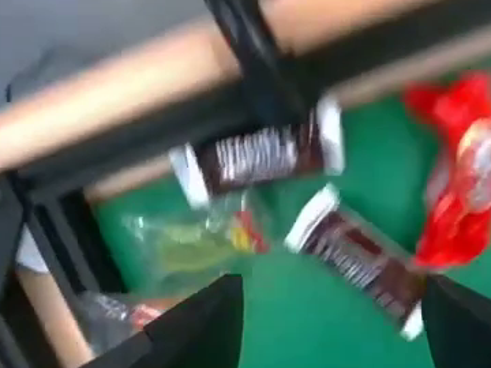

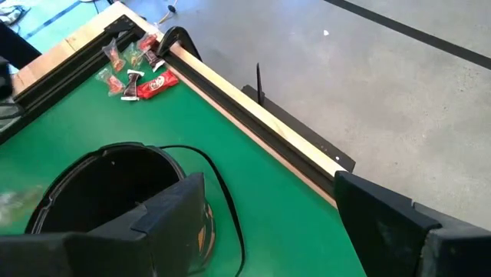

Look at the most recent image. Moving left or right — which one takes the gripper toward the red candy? left
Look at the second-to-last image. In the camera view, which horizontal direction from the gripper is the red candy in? right
